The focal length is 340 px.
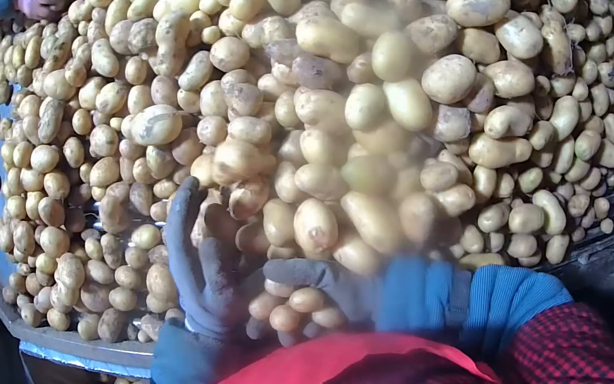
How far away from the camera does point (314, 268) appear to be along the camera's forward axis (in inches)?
13.06

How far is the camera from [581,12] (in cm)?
30.4

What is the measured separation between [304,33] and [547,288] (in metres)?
0.373

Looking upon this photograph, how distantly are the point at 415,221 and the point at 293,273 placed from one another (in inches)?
5.23

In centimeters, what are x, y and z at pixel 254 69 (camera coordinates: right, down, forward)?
(-7.3, -15.3, 40.6)

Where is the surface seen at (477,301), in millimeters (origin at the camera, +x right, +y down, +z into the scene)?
(174, 124, 312)

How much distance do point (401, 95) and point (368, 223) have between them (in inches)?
5.29

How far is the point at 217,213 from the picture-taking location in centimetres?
39.3

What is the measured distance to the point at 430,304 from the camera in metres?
0.322

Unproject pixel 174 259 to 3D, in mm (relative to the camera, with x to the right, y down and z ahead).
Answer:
(-139, 70, 319)

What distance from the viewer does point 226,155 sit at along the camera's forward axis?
1.072ft

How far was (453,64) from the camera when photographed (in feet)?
0.940

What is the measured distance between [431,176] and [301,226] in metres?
0.143

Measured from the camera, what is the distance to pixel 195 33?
389 mm

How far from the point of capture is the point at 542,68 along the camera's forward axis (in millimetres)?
332

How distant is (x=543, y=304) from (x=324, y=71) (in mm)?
340

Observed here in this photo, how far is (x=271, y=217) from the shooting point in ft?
1.178
